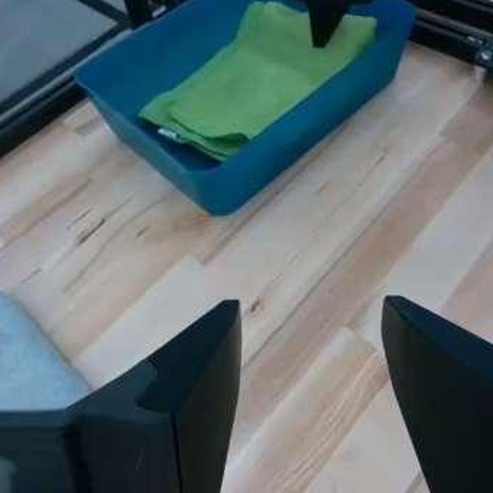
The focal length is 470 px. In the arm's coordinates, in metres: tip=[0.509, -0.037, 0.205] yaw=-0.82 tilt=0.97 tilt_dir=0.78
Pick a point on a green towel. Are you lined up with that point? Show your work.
Green towel: at (249, 80)
Where the gripper would land if lowered straight down: (304, 471)
Error right in the image: about -0.035 m
Error up in the image: about 0.335 m
Image right, in the arm's axes = (cos(yaw), sin(yaw)) = (cos(-0.82), sin(-0.82)) = (0.682, -0.731)
Image up, in the arm's axes = (-sin(yaw), cos(yaw)) = (0.731, 0.682)
Move = error right * image right + error up * image up = -0.035 * (0.682, -0.731) + 0.335 * (0.731, 0.682) = (0.221, 0.254) m
Target = tip + move = (0.509, -0.037) + (0.221, 0.254) = (0.730, 0.217) m
Distance to move = sqrt(0.221^2 + 0.254^2) = 0.337 m
Lined up (within 0.02 m)? 0.337 >= 0.02, so no
